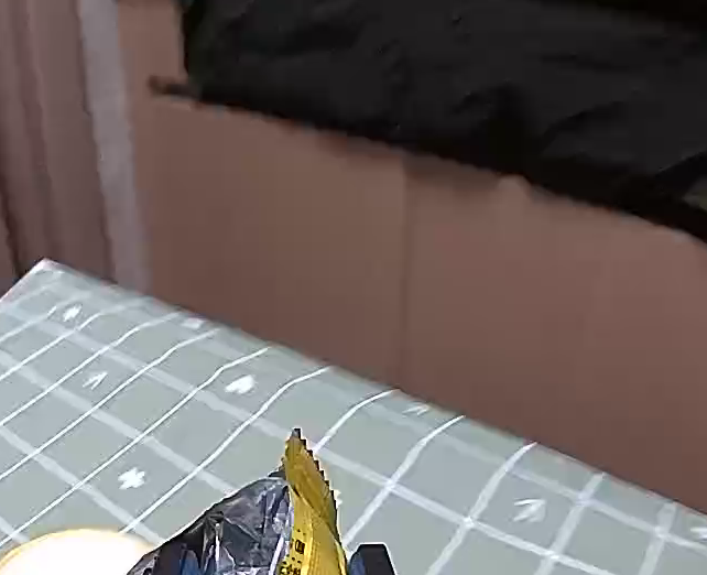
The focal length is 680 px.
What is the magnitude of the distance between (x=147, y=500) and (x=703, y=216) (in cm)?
42.1

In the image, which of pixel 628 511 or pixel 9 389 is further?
pixel 9 389

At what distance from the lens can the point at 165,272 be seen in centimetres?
100.5

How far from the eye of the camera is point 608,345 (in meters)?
0.54

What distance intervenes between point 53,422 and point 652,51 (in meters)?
0.48

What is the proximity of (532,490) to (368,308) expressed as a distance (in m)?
0.40

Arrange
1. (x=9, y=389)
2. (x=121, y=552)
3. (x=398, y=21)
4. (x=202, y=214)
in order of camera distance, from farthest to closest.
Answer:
(x=202, y=214) > (x=398, y=21) > (x=9, y=389) > (x=121, y=552)

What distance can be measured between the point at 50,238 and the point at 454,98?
25.95 inches

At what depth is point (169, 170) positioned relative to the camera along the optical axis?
905mm

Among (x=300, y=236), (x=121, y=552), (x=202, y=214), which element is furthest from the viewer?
(x=202, y=214)

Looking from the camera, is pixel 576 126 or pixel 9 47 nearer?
pixel 576 126

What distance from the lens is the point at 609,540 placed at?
311mm

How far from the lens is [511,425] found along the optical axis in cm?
64.0

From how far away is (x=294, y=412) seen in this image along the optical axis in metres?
0.41

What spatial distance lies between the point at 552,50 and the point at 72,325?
42.7 cm

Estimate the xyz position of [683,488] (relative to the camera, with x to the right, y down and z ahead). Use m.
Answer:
(0.289, 0.161, 0.518)

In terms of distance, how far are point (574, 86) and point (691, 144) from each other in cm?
9.6

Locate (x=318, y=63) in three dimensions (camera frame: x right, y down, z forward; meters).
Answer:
(-0.029, -0.220, 0.640)

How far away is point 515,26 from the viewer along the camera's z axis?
489mm

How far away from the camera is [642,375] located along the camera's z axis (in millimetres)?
523

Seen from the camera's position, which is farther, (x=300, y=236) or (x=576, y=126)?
(x=300, y=236)

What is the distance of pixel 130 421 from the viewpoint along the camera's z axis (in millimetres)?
400

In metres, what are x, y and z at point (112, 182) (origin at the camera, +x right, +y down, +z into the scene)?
(-0.349, -0.163, 0.952)
